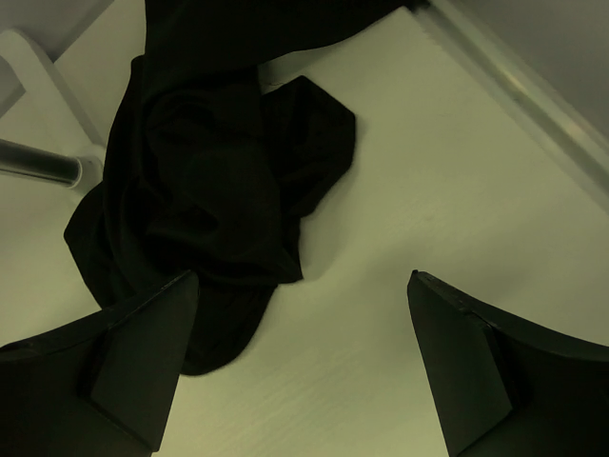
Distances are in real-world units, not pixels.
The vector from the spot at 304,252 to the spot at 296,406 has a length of 0.113 meters.
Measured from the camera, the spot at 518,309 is 0.243 meters away.
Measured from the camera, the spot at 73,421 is 0.071 meters away.
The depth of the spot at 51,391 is 0.065 meters.
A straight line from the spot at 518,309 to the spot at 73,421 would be 0.253 meters long.
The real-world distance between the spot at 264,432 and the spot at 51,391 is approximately 0.250 meters.
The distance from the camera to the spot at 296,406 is 0.276 meters.
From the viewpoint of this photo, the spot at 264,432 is 0.280 meters away.
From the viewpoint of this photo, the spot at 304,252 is 0.285 meters away.
